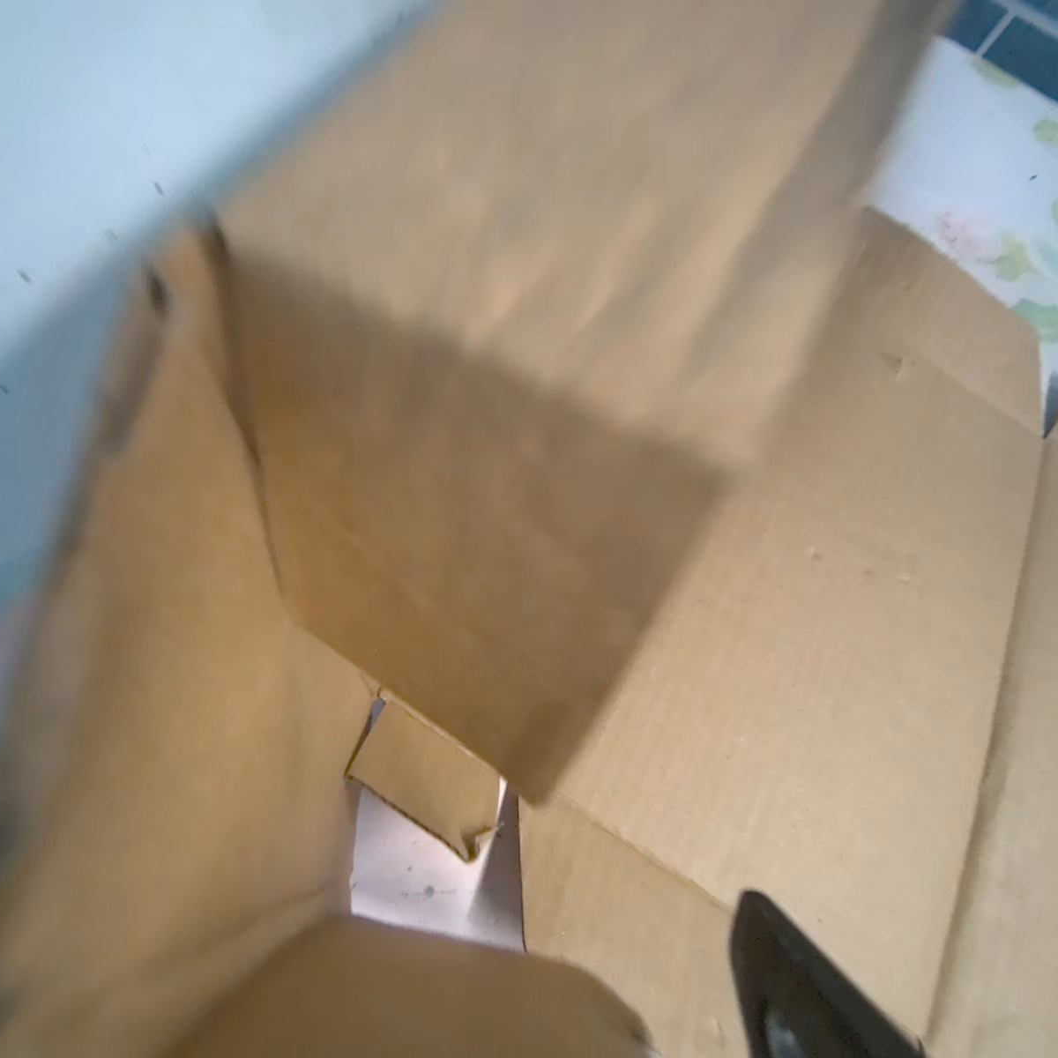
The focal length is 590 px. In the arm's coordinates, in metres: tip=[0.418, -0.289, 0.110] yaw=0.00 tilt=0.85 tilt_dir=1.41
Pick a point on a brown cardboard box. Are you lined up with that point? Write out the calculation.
Brown cardboard box: pixel (830, 629)
Spot straight below the gripper: (437, 873)
Offset right in the image ~ 0.157 m
Offset up in the image ~ 0.080 m
Image right, in the arm's axes = (cos(yaw), sin(yaw)) = (cos(0.00), sin(0.00)) = (1.000, 0.000)
Image up, in the arm's axes = (-sin(yaw), cos(yaw)) = (0.000, 1.000)
Move = offset right * image right + offset up * image up = 0.157 * (1.000, 0.000) + 0.080 * (0.000, 1.000) = (0.157, 0.080) m
Target = tip + move = (0.418, -0.289) + (0.157, 0.080) = (0.575, -0.209) m
Distance to move = sqrt(0.157**2 + 0.080**2) = 0.176 m
Lined up (within 0.02 m)? 0.176 >= 0.02, so no
